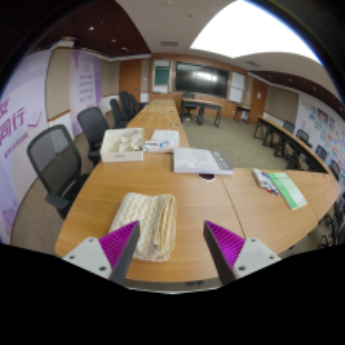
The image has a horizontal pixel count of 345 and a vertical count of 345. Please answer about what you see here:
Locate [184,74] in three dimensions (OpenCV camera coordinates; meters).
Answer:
(0.463, -3.974, 4.438)

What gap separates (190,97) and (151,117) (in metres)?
3.851

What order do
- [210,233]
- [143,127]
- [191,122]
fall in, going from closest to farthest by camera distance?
[210,233], [143,127], [191,122]

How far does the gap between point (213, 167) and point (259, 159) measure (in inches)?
101.50

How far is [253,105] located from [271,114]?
3.760 feet

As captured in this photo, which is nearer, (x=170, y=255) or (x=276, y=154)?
(x=170, y=255)

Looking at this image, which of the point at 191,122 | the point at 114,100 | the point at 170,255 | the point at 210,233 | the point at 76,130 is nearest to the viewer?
the point at 210,233

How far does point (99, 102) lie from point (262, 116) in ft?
25.192

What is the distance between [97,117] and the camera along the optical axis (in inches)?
51.02

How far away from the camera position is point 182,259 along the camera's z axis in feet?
0.954

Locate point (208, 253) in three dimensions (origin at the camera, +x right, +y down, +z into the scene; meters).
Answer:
(0.097, 0.218, 0.305)

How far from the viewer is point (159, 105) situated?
2.133 m

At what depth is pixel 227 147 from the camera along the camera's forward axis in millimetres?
2811

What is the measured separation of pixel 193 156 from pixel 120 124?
58.25 inches

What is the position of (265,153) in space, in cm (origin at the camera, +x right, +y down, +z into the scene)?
(240.7, -48.6, 286.0)

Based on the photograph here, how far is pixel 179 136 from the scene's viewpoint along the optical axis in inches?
37.26

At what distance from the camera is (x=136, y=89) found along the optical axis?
4787mm

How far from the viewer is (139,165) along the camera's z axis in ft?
2.025

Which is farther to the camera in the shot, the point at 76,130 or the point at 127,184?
the point at 76,130

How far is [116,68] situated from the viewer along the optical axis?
3973 mm

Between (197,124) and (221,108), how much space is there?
2.996 ft

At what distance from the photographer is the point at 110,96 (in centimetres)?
461.1
